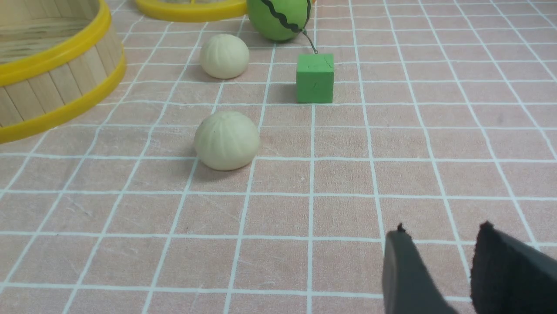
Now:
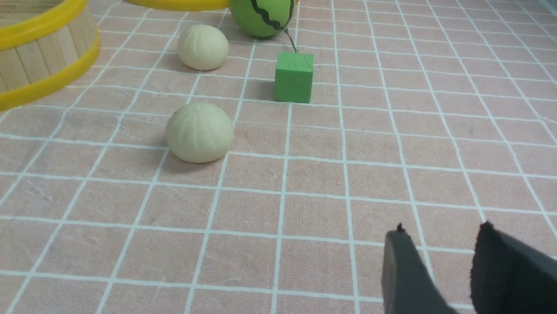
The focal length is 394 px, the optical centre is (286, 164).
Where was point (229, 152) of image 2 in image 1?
[255, 158]
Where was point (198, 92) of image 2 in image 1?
[222, 101]
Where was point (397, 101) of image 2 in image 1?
[421, 94]
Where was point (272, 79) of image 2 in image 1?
[294, 82]
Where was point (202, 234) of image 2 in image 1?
[234, 240]
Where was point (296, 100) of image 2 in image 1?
[318, 101]
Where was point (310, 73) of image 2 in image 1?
[330, 73]
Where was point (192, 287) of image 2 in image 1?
[229, 292]
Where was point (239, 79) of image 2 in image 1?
[261, 84]
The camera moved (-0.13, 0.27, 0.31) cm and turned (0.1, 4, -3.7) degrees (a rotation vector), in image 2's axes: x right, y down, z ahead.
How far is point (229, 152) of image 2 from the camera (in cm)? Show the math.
In image 1: (255, 158)
Lens distortion: small
Corrected for the turn = (255, 158) rotated by (-0.1, -4, 3.7) degrees = (228, 156)
Shift in y = 156 − 152 = 4 px, too small to triangulate
Depth ≈ 33.6 cm
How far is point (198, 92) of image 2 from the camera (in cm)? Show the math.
In image 1: (222, 101)
Lens distortion: small
Corrected for the turn = (222, 101) rotated by (-0.1, -4, 3.7) degrees = (198, 96)
Shift in y = 96 − 92 = 4 px, too small to triangulate
Depth ≈ 40.1 cm
